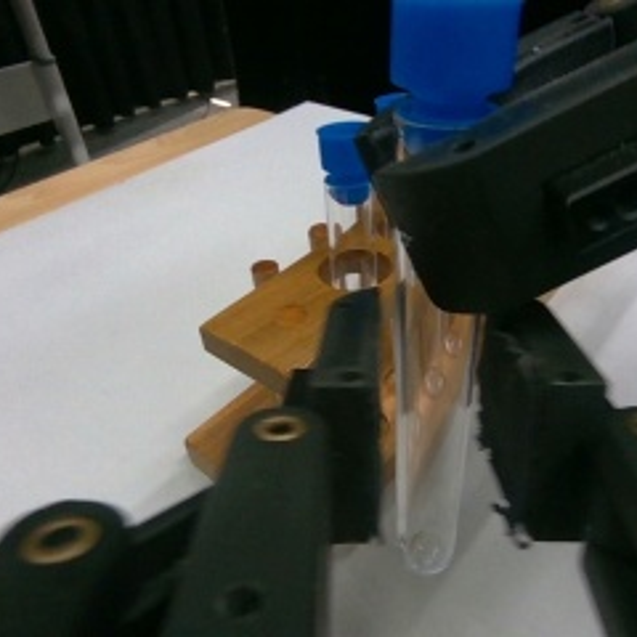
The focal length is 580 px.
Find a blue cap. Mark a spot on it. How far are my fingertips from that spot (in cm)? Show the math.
Where the fingertips would meet: pixel (432, 352), depth ≈ 11.2 cm
Blue cap: pixel (346, 173), depth ≈ 15.5 cm
Forward = object depth - fingertip depth = 15.5 - 11.2 = 4.3 cm
Right of the fingertips ≈ -1.9 cm
Down from the fingertips ≈ -4.6 cm
Total distance = sqrt(forward^2 + right^2 + down^2) = sqrt(4.3^2 + (-1.9)^2 + (-4.6)^2) = 6.6 cm
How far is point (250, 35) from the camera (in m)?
1.316
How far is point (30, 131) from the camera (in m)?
1.891
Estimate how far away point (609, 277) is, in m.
0.316
